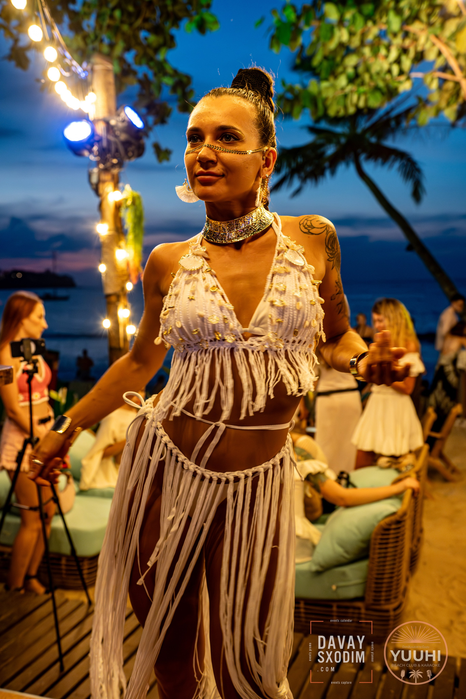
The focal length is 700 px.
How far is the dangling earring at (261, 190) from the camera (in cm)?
132.0
